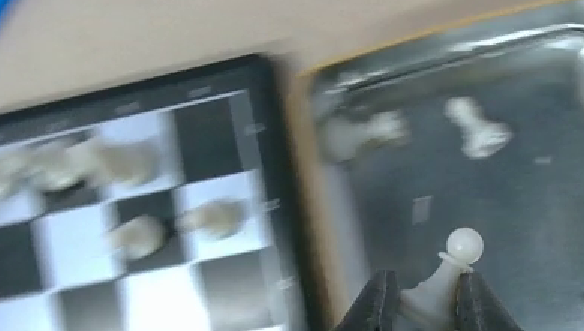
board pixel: 89,283
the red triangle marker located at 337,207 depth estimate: Red triangle marker not found
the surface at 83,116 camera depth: 30 cm
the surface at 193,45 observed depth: 30 cm
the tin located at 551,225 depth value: 24 cm
